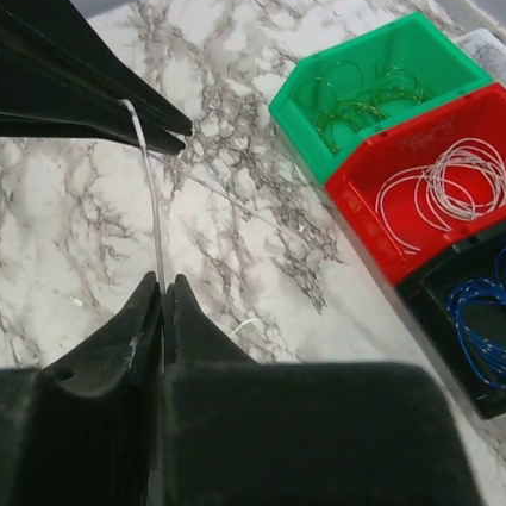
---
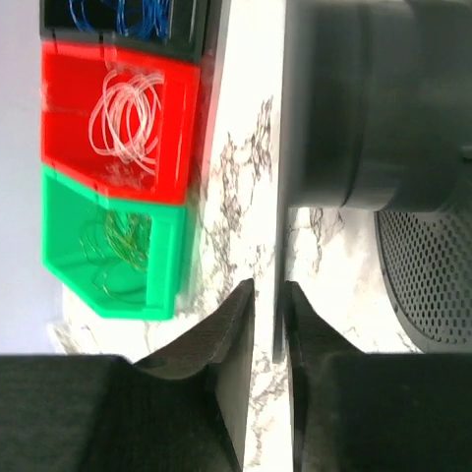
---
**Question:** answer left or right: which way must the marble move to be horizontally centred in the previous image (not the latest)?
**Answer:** Right

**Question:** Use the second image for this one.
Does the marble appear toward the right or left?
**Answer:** Right

